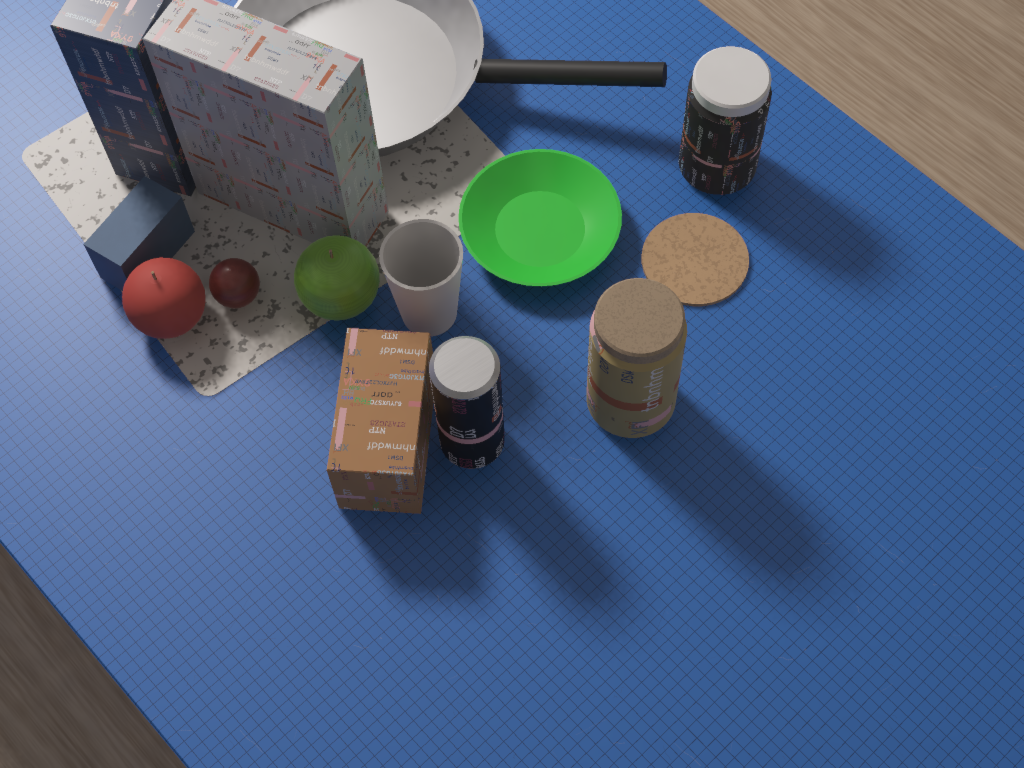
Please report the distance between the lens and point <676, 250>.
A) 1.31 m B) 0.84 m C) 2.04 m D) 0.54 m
A)
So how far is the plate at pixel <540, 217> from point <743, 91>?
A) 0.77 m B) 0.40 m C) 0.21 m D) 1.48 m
C)
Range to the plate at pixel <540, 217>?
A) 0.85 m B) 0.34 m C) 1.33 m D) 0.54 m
C)
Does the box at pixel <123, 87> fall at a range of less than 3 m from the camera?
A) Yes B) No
A)
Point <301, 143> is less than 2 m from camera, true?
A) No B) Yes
B)
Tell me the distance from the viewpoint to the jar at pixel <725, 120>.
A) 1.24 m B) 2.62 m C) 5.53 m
A)
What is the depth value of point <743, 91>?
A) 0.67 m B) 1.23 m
B)
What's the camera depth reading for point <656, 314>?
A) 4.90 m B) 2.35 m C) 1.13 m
C)
